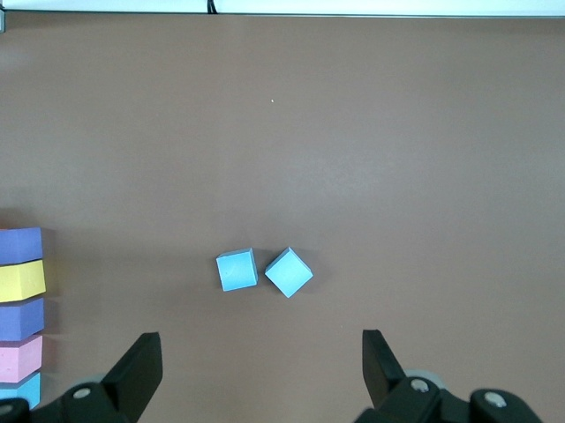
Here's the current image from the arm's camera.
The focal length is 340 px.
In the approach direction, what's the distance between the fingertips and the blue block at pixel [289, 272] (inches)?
Approx. 17.0 inches
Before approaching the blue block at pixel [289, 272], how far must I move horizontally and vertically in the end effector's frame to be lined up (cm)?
Right: 2.3 centimetres, then down: 9.6 centimetres
